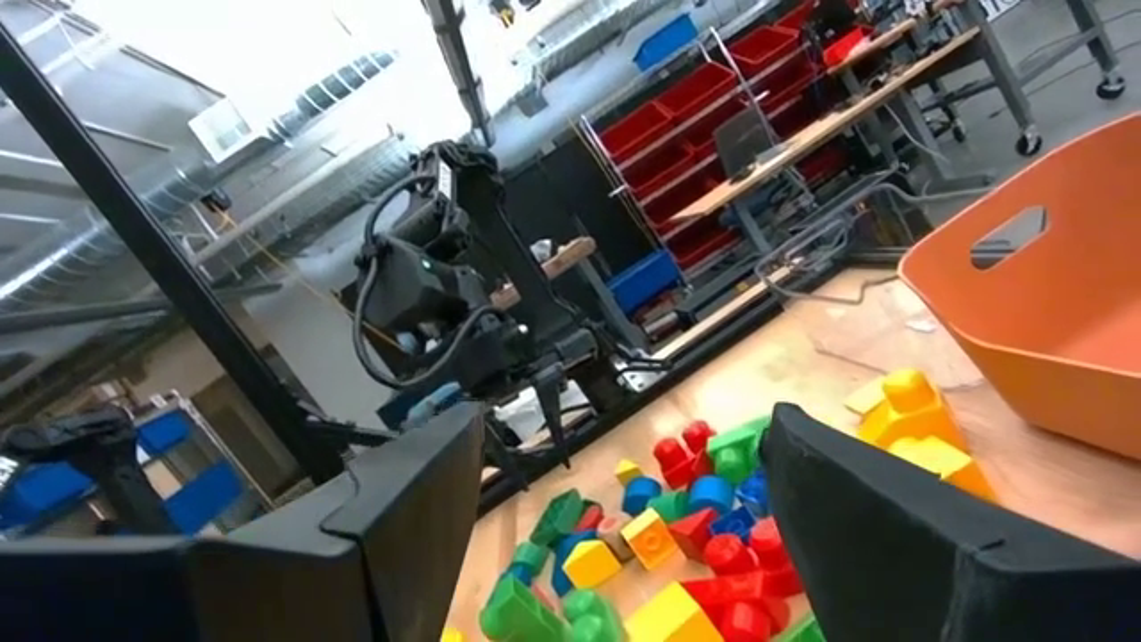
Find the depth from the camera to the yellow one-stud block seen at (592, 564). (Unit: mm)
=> Close to 472 mm.
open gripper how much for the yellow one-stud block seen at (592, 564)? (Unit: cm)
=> 4.1 cm wide.
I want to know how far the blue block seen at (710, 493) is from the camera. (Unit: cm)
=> It's 45.9 cm away.
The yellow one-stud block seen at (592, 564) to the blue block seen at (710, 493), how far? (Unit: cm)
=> Estimated: 11.3 cm.
